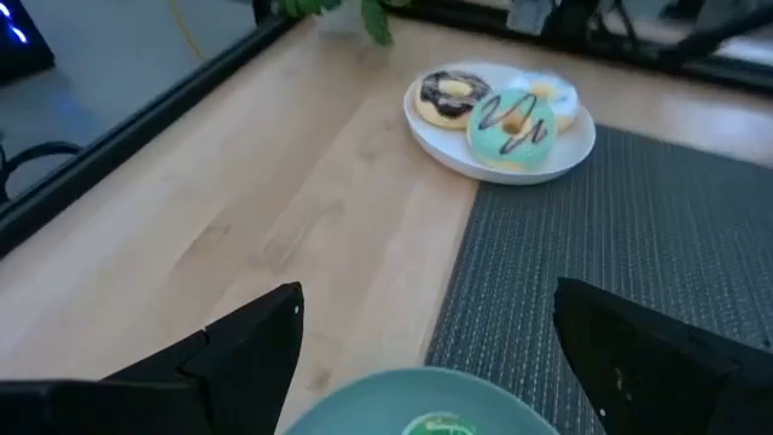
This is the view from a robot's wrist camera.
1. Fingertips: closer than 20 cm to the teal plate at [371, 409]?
Yes
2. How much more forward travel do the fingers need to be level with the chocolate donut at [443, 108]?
30.9 cm
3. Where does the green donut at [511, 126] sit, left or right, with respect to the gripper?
Right
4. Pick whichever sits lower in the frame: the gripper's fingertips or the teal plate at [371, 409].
The teal plate at [371, 409]
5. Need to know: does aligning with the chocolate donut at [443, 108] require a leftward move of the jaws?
No
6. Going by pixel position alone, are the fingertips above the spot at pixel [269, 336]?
Yes
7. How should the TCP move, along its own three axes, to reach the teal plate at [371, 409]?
Left: 2.1 cm, then down: 13.0 cm, then forward: 8.4 cm
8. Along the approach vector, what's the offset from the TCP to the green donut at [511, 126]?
27.3 cm
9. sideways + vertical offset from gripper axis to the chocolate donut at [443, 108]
Right: 4.3 cm, then up: 2.9 cm
